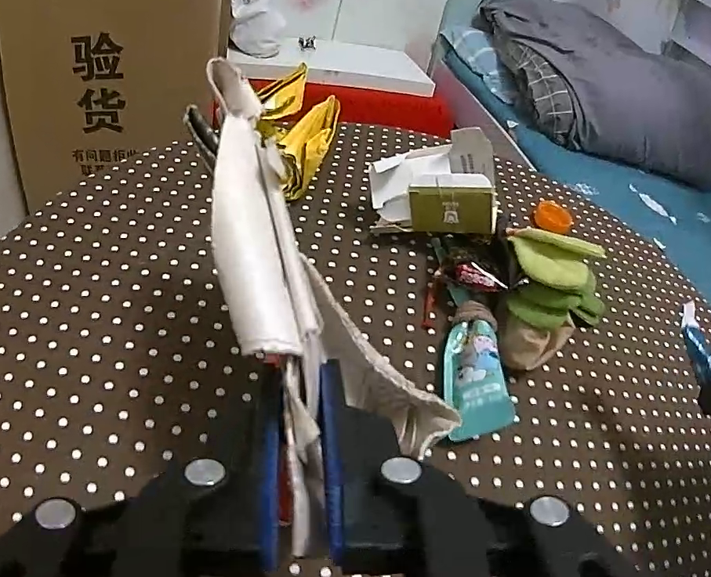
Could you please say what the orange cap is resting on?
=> The orange cap is on the table with the polka-dot cloth.
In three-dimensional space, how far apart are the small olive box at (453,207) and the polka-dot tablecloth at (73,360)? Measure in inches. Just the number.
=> 8.5
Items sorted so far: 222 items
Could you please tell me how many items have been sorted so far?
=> 222 items
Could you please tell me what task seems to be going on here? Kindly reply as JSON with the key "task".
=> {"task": "holding a whitish fabric-like item in the gripper above a table with assorted small items"}
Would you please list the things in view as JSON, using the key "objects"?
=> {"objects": ["gripper", "whitish fabric-like item", "polka-dot tablecloth", "gold foil wrapper", "olive green box", "teal pouch", "orange cap", "green and beige soft item", "cardboard box", "bed with grey bedding"]}
